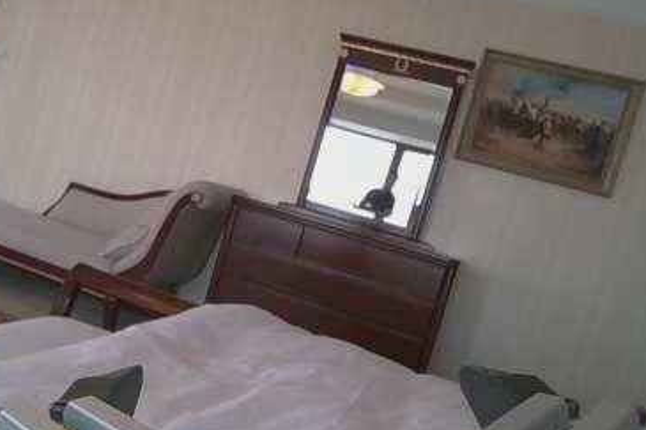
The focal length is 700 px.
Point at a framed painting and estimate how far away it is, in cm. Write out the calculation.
Location: (549, 122)
Edge pixels: (471, 101), (627, 140)
Apparent size = sqrt((627 - 471)^2 + (140 - 101)^2) = 161 px
Actual size ≈ 78.3 cm
Depth = focal length * actual size / apparent size = 700 * 78.3 / 161 = 340.4 cm
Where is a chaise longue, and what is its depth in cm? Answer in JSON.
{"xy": [15, 227], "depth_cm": 366.3}
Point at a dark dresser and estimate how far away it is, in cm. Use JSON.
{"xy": [331, 289], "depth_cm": 335.2}
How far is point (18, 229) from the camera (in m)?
3.644
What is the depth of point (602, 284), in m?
3.469
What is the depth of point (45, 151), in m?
4.300
